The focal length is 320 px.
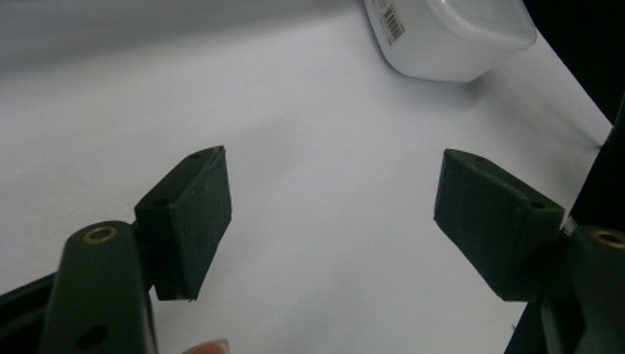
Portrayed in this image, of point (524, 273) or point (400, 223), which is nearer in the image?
point (524, 273)

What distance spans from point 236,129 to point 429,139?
15.7cm

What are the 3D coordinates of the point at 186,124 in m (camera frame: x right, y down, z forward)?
(-0.065, -0.027, 0.165)

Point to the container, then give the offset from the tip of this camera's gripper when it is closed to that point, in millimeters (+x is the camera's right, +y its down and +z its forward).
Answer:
(448, 36), offset (89, -92, 111)

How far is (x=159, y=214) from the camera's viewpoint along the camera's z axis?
0.071 meters

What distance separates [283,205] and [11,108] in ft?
0.411

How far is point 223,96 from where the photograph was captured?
0.595ft

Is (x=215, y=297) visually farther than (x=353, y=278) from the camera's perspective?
No

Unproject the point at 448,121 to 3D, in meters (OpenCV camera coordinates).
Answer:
(0.118, -0.048, 0.277)

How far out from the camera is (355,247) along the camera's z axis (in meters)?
0.186

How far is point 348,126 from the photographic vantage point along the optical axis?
21.9 centimetres

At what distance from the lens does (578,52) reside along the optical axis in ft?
1.607

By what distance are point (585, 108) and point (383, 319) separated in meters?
0.464

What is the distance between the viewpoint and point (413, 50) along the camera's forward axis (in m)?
0.239

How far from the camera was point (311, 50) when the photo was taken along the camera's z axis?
22.9 cm

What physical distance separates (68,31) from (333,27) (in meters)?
0.172

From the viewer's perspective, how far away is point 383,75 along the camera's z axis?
25.8cm

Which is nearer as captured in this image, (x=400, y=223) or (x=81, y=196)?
(x=81, y=196)
